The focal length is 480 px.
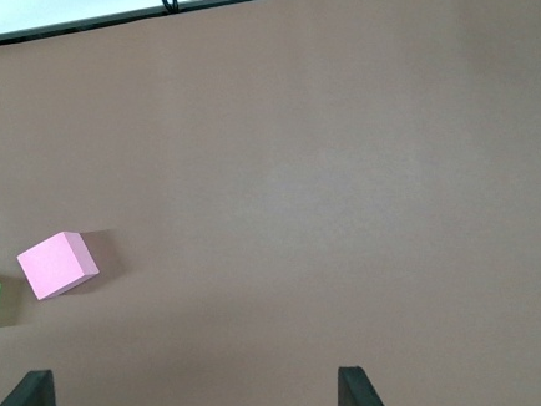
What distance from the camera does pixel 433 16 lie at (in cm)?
65.2

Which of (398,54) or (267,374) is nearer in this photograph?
(267,374)

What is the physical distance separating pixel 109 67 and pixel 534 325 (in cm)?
63.4

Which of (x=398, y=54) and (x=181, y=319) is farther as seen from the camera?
(x=398, y=54)

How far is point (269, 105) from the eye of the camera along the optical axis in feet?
2.079

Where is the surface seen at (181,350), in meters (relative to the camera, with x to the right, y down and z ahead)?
(-0.112, 0.186, 0.599)

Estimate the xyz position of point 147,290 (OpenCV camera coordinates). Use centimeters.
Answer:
(-15.7, 11.2, 60.5)

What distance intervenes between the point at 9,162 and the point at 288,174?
0.371 metres

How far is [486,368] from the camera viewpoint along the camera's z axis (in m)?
0.610

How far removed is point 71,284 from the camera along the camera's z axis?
55.5 centimetres

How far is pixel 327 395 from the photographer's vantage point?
0.600 meters

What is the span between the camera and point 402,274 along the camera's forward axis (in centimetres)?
61.8

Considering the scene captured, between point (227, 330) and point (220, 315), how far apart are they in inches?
0.81

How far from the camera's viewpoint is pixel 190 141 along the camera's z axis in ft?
2.052

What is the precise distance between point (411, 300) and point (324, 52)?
337mm

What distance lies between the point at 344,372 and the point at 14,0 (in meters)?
0.703

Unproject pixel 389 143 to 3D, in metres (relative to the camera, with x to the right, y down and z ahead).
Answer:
(0.152, -0.076, 0.634)

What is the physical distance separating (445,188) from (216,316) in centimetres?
33.2

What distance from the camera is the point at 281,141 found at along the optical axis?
63.0cm

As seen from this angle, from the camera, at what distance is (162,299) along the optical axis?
0.605 meters
